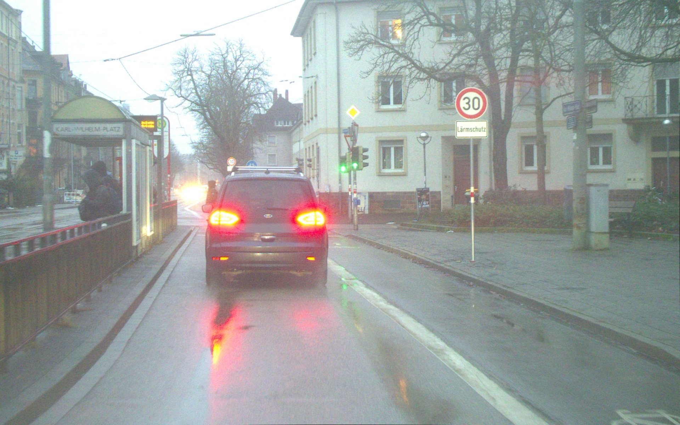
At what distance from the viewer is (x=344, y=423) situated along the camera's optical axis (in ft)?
26.0

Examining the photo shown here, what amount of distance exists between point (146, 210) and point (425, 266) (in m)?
5.25

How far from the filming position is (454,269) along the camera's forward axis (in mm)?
22439

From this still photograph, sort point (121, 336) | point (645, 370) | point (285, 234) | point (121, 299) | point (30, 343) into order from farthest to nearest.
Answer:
point (285, 234) > point (121, 299) > point (121, 336) > point (645, 370) > point (30, 343)

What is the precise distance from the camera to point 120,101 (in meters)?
21.2

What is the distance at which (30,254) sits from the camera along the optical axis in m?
10.00

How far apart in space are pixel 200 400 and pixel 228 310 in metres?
8.47

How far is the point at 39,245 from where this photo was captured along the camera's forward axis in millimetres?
10305

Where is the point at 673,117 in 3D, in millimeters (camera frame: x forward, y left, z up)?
(50003, -13830, 3731)

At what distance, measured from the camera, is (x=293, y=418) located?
27.0 ft

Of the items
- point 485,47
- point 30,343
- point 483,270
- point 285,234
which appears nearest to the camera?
point 30,343

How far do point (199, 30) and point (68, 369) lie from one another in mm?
49599

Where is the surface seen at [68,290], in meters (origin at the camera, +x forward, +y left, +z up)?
(12.11, 2.68, -0.81)

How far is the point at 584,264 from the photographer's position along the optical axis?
22.1 metres

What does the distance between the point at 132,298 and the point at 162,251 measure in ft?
32.9

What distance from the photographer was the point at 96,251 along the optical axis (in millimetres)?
14442

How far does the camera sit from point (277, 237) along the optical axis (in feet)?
56.3

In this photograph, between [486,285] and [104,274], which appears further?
[486,285]

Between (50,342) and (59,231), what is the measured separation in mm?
1781

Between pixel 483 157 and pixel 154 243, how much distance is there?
33512 mm

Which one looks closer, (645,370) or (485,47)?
(645,370)

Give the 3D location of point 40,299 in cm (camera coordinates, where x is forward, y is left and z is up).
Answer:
(1026, 252, -76)

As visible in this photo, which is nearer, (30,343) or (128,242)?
(30,343)
